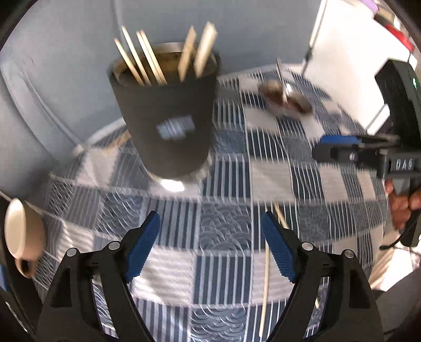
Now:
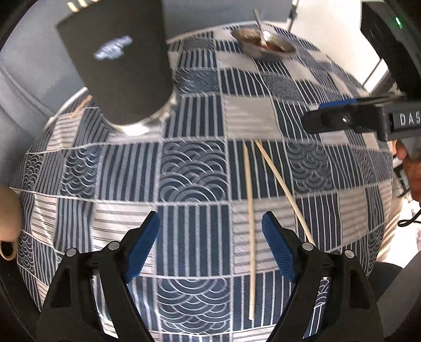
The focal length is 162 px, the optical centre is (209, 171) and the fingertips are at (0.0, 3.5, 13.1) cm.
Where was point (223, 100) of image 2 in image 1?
[250, 166]
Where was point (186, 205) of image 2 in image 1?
[220, 256]
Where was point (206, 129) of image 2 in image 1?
[237, 192]
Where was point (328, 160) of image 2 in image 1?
[328, 216]
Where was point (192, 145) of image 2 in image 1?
[226, 209]
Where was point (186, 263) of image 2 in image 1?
[216, 296]
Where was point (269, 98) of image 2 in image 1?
[287, 163]
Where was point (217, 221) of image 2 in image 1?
[242, 268]
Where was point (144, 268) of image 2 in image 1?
[183, 300]
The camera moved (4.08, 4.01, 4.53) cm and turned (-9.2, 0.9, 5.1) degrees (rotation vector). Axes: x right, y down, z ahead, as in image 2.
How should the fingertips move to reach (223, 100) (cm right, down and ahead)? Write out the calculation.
In image 1: (250, 166)
Lens distortion: too large to triangulate
Depth by eye ≈ 20.5 cm
Right of the camera ≈ 1.9 cm
Down from the camera ≈ -9.6 cm
From the fingertips = (right, down, depth) - fingertips = (1.9, -9.6, 20.5) - (0.0, 3.5, 13.1) = (1.9, -13.1, 7.4) cm
Between the fingers? no
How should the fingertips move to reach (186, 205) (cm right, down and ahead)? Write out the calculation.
In image 1: (220, 256)
Lens distortion: significant, but it mostly cancels in the depth
Without the rotation = (220, 256) rotated by (9.2, -0.9, -5.1) degrees = (223, 224)
Parallax in x = 223 - 186 = 37 px
Pixels from centre = 223 - 209 = 14 px
Depth = (focal length × move right - pixels from centre × move ahead) / parallax = (162 × 4.08 - 14 × 4.53) / 37 = (660.96 - 63.42) / 37 = 597.54 / 37 = 16.1 cm
Right of the camera = (x - centre x) × depth / focal length = (186 - 209) × 16.1 / 162 = -2.3 cm
Down from the camera = (y - centre y) × depth / focal length = (205 - 171) × 16.1 / 162 = 3.4 cm
From the fingertips = (right, down, depth) - fingertips = (-2.3, 3.4, 16.1) - (0.0, 3.5, 13.1) = (-2.3, -0.1, 3.0) cm
Between the fingers? no
